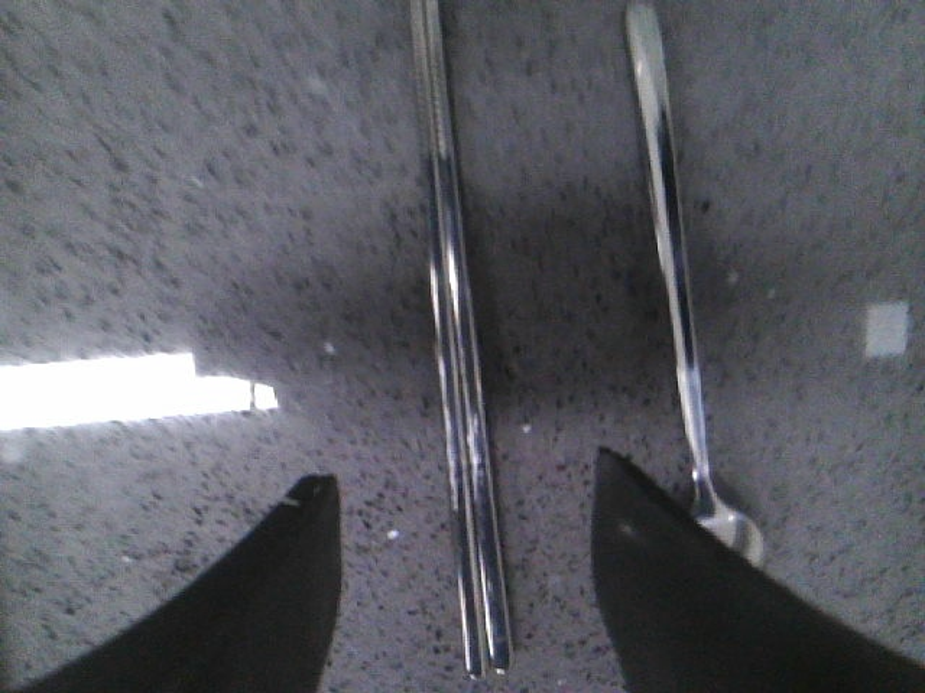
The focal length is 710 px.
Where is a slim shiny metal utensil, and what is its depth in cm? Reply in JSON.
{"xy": [480, 569], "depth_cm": 19.9}
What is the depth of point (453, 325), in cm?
18.7
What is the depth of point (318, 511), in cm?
10.0
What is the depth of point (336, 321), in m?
0.183
